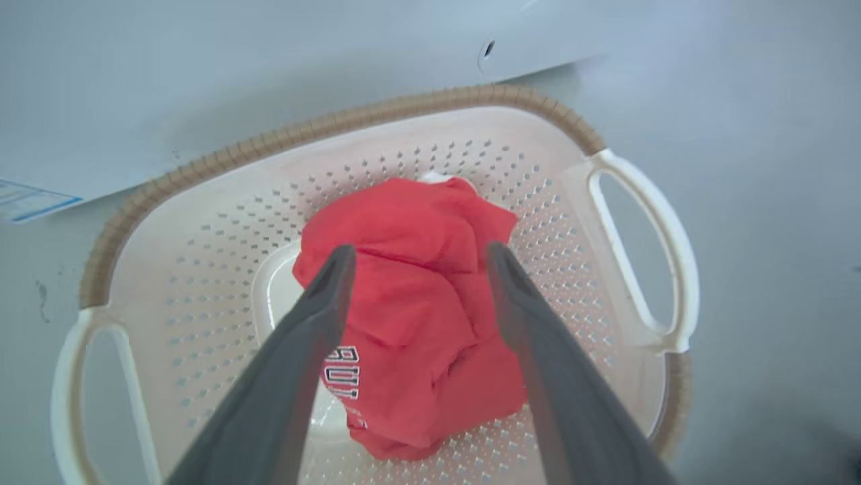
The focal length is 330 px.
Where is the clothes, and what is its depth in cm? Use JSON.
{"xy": [409, 296], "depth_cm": 21.7}
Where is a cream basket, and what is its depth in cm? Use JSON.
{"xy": [202, 236], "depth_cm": 21.7}
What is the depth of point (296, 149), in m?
0.20
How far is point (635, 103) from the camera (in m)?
0.36
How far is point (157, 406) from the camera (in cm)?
17.3
